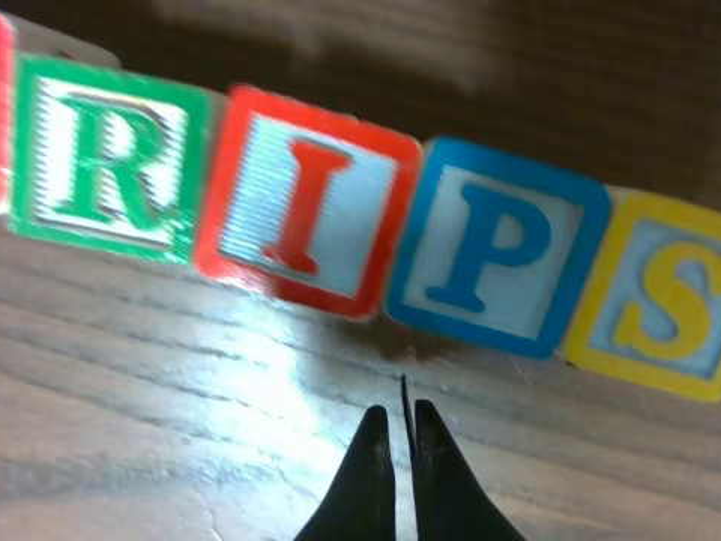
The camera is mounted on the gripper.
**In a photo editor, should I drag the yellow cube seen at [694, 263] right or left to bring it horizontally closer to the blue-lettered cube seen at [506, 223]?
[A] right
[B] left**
[B]

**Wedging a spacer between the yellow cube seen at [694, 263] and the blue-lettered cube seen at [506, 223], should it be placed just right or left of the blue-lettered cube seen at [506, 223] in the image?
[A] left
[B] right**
[B]

